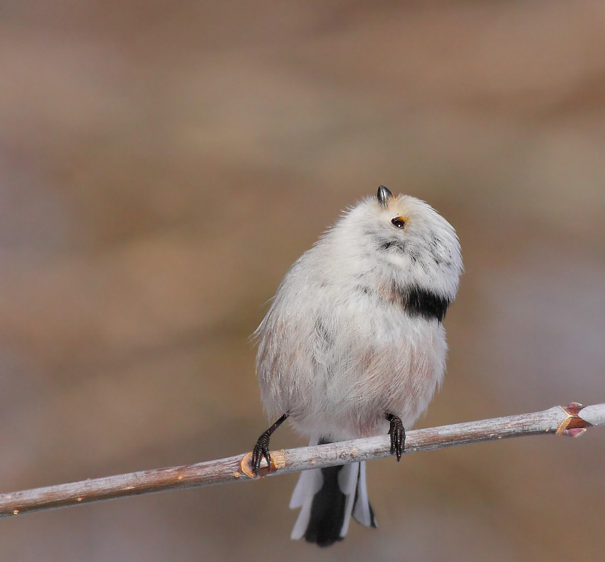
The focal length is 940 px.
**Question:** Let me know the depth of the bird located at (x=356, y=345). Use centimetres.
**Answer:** 24.6

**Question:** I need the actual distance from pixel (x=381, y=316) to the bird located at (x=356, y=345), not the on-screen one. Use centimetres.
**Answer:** 1.0

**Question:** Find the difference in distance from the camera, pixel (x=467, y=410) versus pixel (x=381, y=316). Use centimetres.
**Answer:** 9.2

